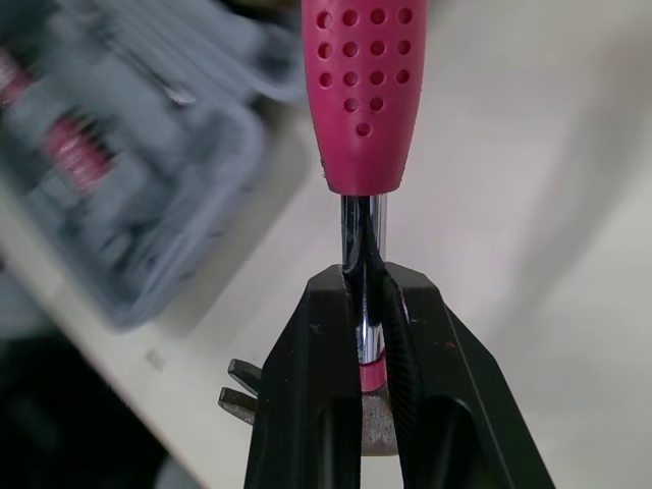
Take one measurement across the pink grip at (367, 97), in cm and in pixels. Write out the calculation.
True span ~ 2.1 cm
Edge pixels: (309, 97), (419, 97)
Apparent span = 419 - 309 = 110 px
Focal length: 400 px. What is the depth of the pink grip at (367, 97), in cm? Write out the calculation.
Depth = focal length * true span / apparent span = 400 * 2.1 / 110 = 7.6 cm
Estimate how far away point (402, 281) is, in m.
0.08
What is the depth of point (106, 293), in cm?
19.4
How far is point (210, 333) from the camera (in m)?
0.19
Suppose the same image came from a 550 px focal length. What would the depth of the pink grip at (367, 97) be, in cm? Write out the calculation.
Depth = focal length * true span / apparent span = 550 * 2.1 / 110 = 10.5 cm
